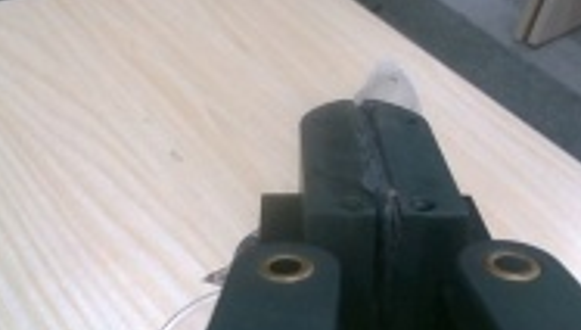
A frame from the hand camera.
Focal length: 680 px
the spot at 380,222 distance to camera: 3.3 inches
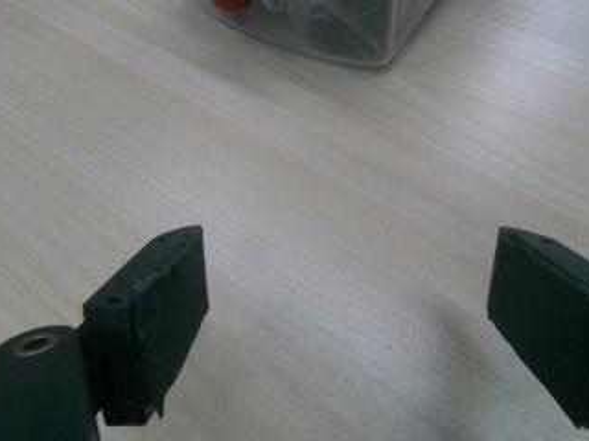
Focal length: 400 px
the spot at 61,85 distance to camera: 7.1 inches
